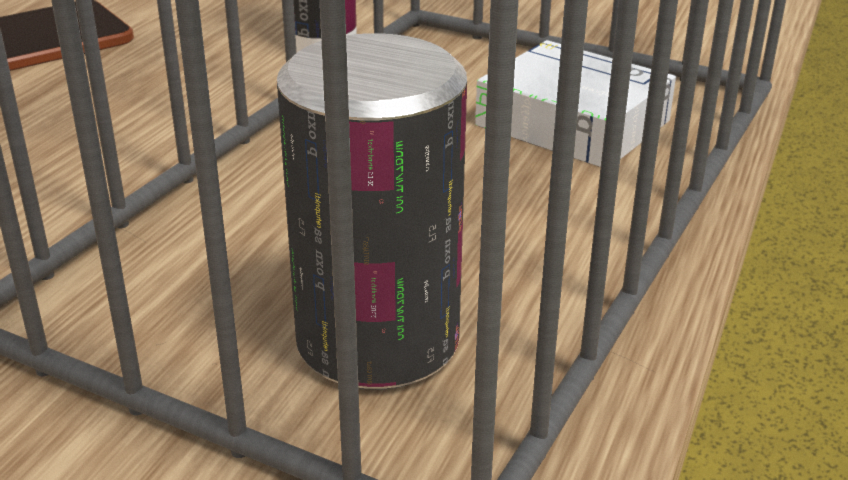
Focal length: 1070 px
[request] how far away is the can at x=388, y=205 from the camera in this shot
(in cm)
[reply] About 36.2 centimetres from the camera.
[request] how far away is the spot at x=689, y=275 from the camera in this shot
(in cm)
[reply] About 47.7 centimetres from the camera.
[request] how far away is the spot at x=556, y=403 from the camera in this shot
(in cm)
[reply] About 38.8 centimetres from the camera.
